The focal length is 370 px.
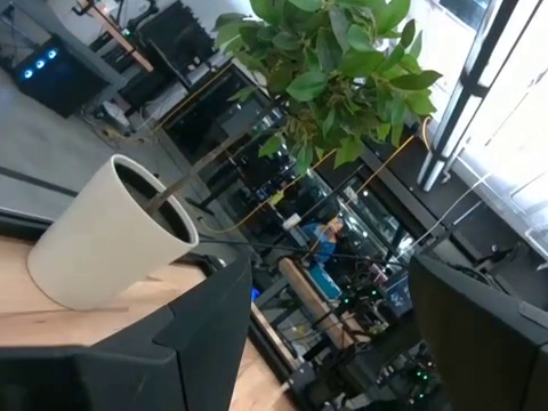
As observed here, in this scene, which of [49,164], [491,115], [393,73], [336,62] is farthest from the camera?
[491,115]

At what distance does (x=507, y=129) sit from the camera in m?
3.564

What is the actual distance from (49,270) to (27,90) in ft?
11.515

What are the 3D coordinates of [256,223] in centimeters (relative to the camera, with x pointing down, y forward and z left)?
(23.2, 485.8, 22.2)

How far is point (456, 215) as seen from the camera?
4.559 metres

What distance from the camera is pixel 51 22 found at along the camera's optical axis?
3.158 metres

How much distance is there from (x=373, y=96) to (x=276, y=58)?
4.07 inches

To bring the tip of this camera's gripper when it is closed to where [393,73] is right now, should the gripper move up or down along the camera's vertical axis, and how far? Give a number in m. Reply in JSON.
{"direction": "up", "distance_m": 0.147}

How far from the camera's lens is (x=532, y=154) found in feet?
11.642

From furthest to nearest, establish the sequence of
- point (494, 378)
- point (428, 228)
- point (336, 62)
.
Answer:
point (428, 228) → point (336, 62) → point (494, 378)

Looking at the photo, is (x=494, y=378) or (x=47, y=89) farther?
(x=47, y=89)

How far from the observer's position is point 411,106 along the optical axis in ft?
1.214

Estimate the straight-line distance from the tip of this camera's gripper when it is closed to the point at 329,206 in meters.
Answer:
4.660

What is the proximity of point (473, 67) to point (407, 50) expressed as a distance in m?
2.707

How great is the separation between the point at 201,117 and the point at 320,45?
16.103ft

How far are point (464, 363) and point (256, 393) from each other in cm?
61.4

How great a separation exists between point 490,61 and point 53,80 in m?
3.442

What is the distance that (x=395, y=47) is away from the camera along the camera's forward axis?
0.332 metres

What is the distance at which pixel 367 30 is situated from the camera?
32.9 cm

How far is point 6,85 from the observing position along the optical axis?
3010 mm

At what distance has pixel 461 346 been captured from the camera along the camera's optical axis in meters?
0.075

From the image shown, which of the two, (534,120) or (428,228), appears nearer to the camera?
(534,120)

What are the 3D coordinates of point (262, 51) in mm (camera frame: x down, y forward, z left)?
(-143, 347, 11)

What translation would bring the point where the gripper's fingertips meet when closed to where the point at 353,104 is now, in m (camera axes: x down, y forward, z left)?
(-0.121, 0.256, -0.063)

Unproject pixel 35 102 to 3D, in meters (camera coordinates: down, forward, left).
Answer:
(-0.881, 3.257, 2.024)

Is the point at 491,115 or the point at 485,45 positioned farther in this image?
the point at 491,115

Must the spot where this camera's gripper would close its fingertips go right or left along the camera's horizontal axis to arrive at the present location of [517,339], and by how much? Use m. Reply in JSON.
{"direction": "right", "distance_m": 0.024}
